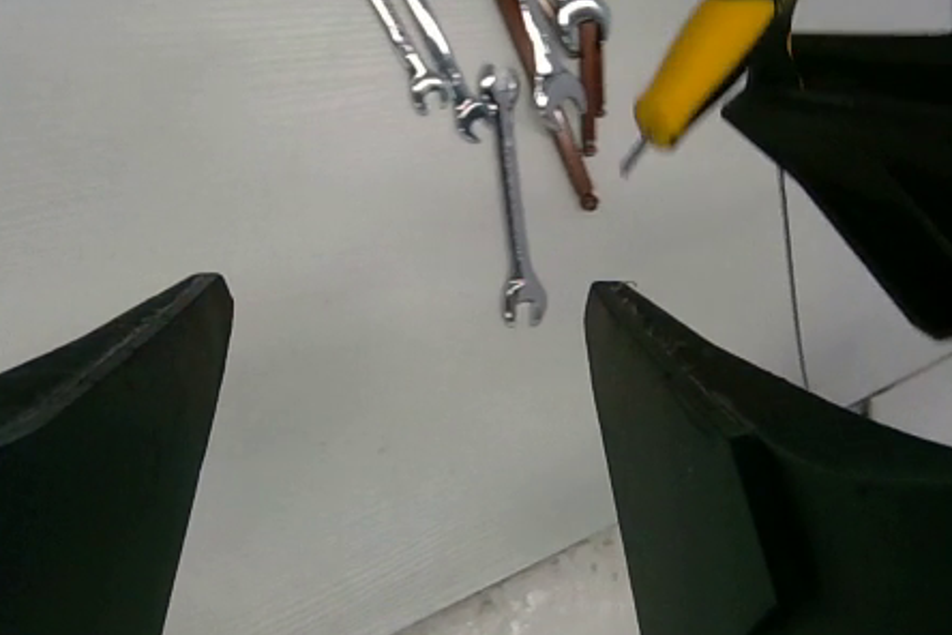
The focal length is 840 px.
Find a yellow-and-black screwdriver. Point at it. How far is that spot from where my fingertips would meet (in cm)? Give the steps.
Where the fingertips would meet: pixel (408, 295), depth ≈ 14.9 cm
Yellow-and-black screwdriver: pixel (751, 5), depth ≈ 17.7 cm
Forward = object depth − fingertip depth = 17.7 − 14.9 = 2.8 cm
Right of the fingertips ≈ 7.2 cm
Down from the fingertips ≈ -5.8 cm
Distance = √(forward² + right² + down²) = √(2.8² + 7.2² + (-5.8)²) = 9.7 cm
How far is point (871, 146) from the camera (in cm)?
19.6
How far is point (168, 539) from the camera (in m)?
0.12
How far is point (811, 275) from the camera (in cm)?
61.4
